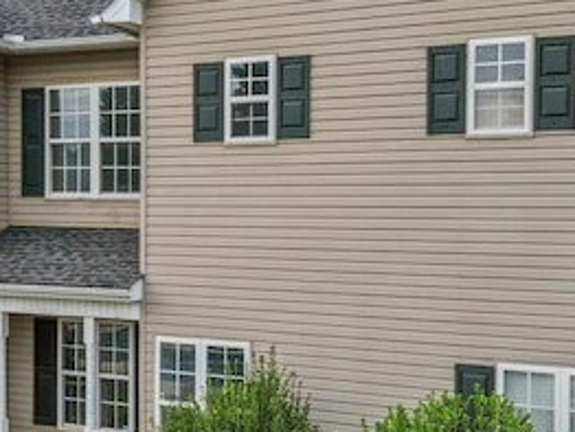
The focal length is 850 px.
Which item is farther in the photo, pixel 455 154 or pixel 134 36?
pixel 134 36

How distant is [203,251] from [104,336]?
2740mm

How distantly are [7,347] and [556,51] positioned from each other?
8.31m

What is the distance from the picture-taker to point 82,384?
38.7 ft

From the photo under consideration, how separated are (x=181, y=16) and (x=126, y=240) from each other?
10.4ft

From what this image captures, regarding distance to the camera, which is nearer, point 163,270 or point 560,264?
point 560,264

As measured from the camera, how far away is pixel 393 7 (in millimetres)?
9175

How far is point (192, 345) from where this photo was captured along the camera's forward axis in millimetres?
9954

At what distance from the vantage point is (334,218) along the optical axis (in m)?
9.36

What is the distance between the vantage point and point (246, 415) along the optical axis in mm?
8246

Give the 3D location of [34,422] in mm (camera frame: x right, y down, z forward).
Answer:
(-3691, 3002, 11964)

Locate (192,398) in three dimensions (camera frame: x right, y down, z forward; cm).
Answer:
(-112, 211, 972)

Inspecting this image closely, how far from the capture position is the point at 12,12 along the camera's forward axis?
1240 centimetres

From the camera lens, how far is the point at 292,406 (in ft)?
29.2

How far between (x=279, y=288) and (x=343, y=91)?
229 centimetres

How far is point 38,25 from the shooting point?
39.0 feet

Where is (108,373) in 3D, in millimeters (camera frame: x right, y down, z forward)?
(-2535, 2234, 11737)

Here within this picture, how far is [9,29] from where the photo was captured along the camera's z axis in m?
12.0

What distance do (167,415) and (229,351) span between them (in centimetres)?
127

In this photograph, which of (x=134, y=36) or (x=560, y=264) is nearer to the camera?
(x=560, y=264)

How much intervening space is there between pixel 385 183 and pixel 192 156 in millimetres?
2317
